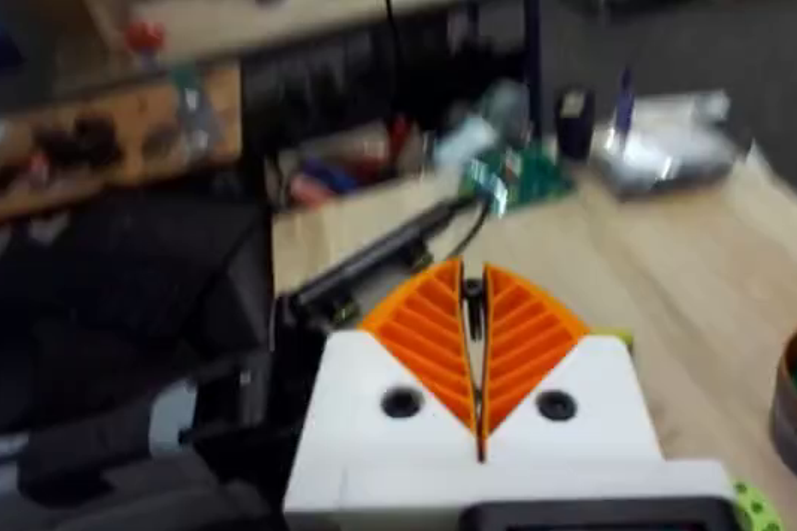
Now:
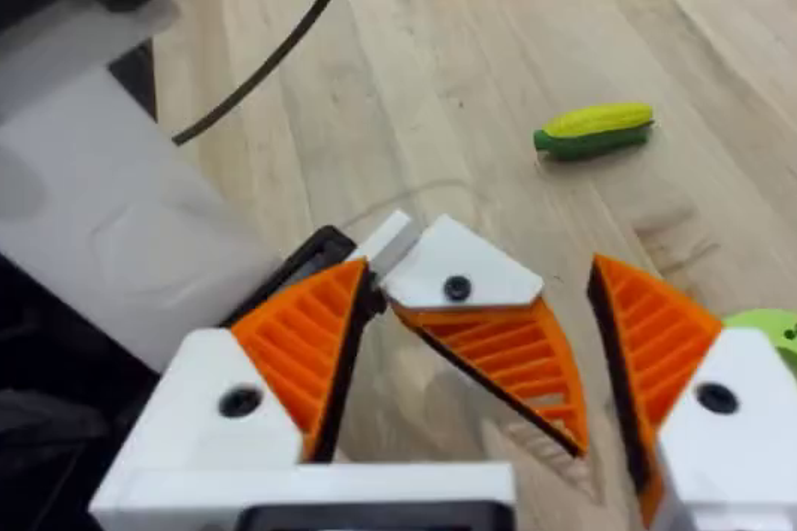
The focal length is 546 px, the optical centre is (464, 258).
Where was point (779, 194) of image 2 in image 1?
[719, 398]
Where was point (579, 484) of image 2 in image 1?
out of view
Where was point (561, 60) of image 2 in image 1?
[570, 298]
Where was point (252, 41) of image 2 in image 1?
hidden
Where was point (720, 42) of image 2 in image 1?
[674, 296]
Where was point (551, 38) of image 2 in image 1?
[562, 282]
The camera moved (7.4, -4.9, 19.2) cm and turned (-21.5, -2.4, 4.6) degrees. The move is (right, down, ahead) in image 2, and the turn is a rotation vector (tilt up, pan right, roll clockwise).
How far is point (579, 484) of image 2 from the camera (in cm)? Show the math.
Same point in image 1: out of view, so can't triangulate
Depth ~ 32.3 cm
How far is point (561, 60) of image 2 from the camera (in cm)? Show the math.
Same point in image 1: (570, 298)
Lens distortion: small
Without the rotation = (570, 298) rotated by (21.5, 2.4, -4.6) degrees = (594, 77)
Shift in x = 594 - 561 = 33 px
Pixels from centre = 594 - 464 = 130 px
Depth = (focal length * move right - pixels from centre * move ahead) / shift = (546 * 7.4 - 130 * 19.2) / 33 = (4040.4 - 2496) / 33 = 1544.4 / 33 = 46.8 cm
